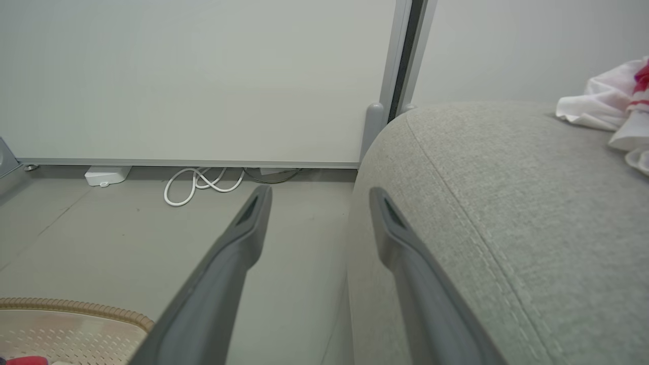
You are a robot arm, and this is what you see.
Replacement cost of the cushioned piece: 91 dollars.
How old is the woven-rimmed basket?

Can't tell from the photo.

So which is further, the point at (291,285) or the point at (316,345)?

point at (291,285)

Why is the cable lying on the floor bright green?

The looped cable on the floor is white, not bright green.

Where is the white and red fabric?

The white and red fabric is on top of the grey upholstered piece at the right.

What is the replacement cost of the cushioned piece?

The replacement cost of the cushioned piece is 91 dollars.

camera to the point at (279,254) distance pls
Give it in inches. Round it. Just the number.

21

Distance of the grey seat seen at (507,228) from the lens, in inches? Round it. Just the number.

5

